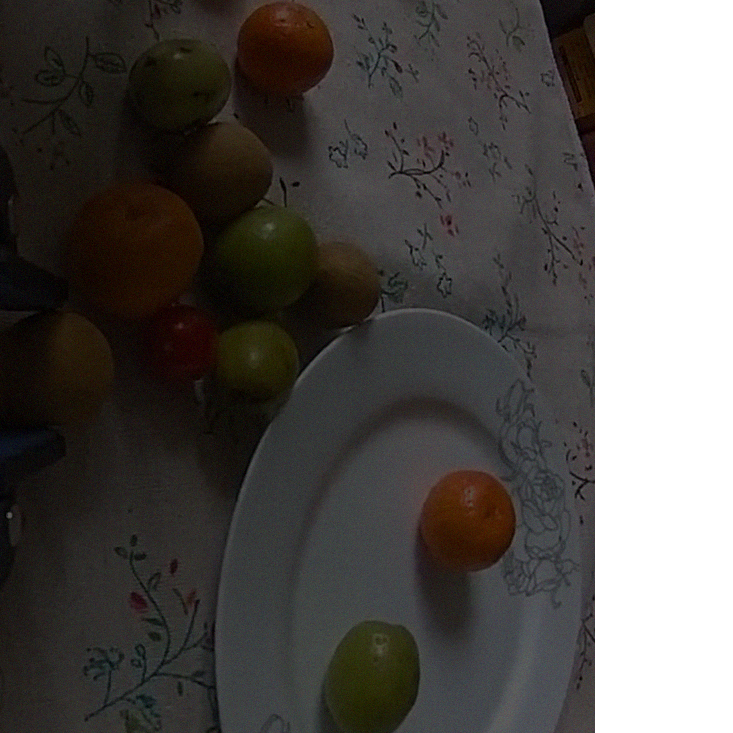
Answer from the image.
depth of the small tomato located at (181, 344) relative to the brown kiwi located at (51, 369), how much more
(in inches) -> 1.9 inches more distance.
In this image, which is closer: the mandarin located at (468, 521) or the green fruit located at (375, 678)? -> Pretty sure it's the green fruit.
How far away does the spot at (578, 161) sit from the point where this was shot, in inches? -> Roughly 16.1 inches from the viewpoint.
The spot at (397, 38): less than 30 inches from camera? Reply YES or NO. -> YES
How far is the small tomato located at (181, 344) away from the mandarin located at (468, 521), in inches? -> It's about 4.6 inches.
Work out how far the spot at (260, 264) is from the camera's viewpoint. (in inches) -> The depth is 7.9 inches.
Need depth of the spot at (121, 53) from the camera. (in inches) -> 8.0 inches or so.
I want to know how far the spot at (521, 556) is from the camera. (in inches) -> About 11.9 inches.
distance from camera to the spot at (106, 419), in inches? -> That's 7.2 inches.
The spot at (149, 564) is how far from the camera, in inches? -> Depth: 7.3 inches.
